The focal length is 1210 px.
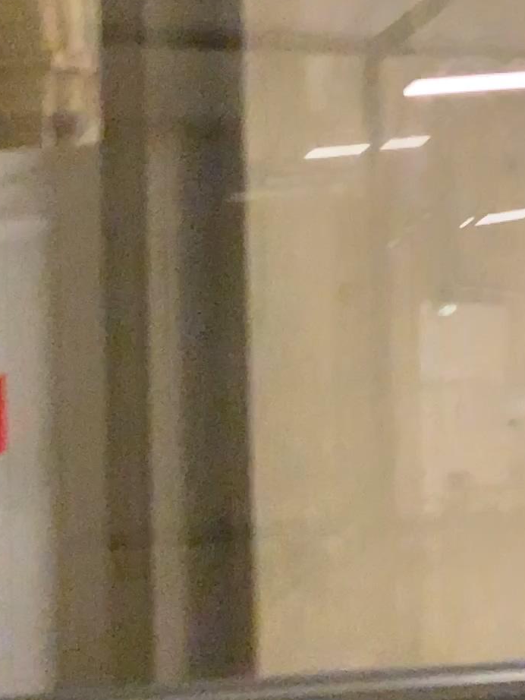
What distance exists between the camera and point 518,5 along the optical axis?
9.45 feet

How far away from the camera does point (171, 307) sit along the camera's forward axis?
2.74 metres

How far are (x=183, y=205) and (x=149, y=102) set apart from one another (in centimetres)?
26

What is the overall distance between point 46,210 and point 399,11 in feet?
3.55

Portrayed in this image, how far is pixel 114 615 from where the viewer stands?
2743mm

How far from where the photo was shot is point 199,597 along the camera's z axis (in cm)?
272

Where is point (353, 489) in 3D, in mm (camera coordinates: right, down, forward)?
(199, 306, 2683)

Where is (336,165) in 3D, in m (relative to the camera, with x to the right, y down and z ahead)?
(0.16, -0.41, 2.71)

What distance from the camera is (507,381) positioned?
2.82m

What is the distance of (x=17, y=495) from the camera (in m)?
2.06

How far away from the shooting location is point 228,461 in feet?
8.76

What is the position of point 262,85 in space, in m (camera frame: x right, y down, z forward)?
(0.00, -0.58, 2.67)

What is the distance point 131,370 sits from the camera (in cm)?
276

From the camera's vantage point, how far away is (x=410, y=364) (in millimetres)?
2738
